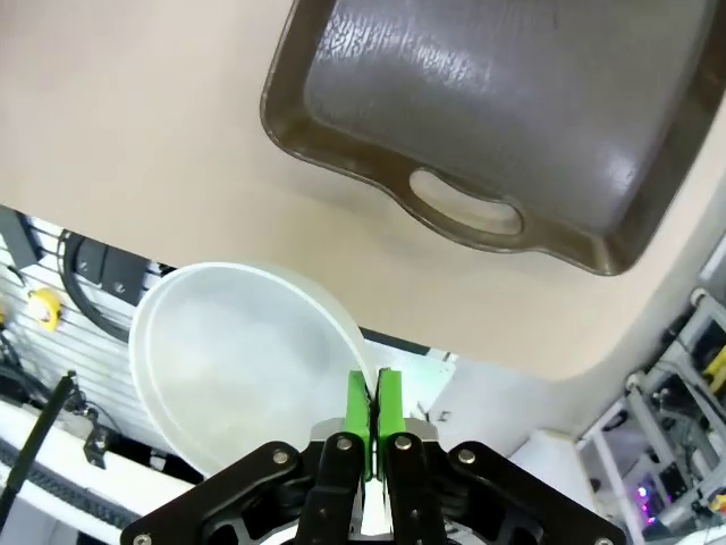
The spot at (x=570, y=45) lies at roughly 0.21 m from the camera.
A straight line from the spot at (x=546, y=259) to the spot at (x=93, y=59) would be 0.37 m long.
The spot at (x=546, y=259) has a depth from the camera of 0.30 m.
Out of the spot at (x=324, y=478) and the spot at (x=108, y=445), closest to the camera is the spot at (x=324, y=478).
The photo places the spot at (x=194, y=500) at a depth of 0.08 m.
